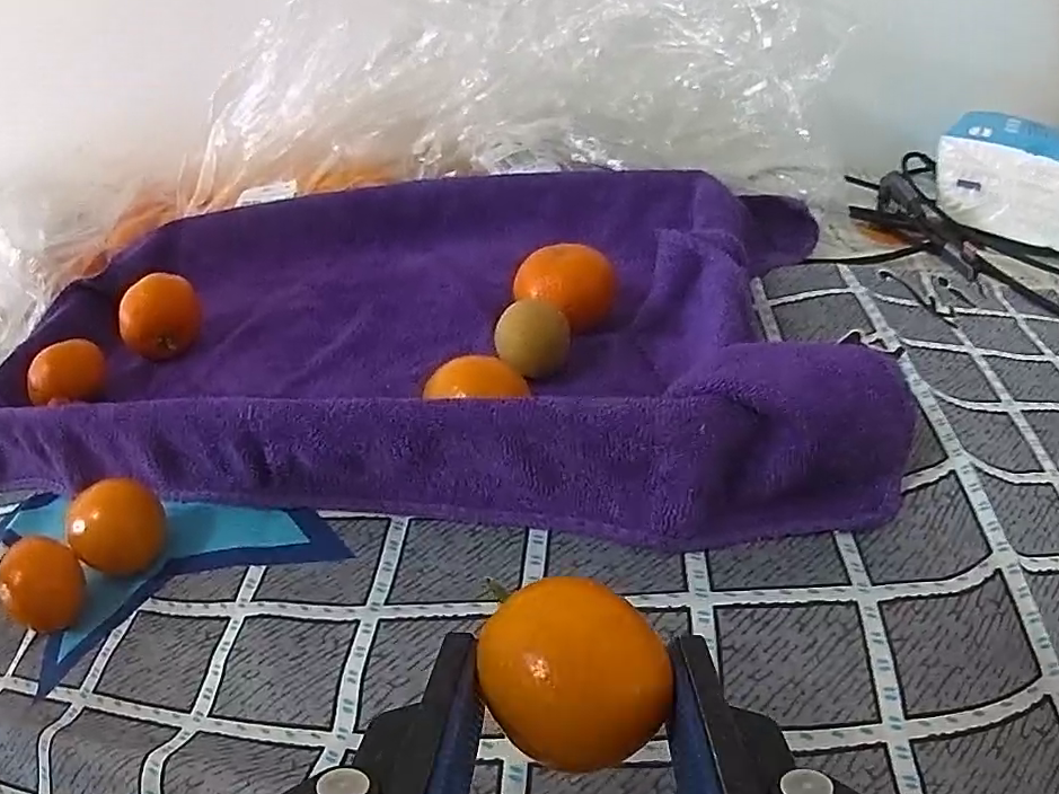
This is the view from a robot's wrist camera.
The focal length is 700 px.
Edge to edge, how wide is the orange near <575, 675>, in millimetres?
28

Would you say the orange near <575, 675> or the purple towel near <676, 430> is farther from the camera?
purple towel

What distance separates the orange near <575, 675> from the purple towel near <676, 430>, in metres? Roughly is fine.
0.09

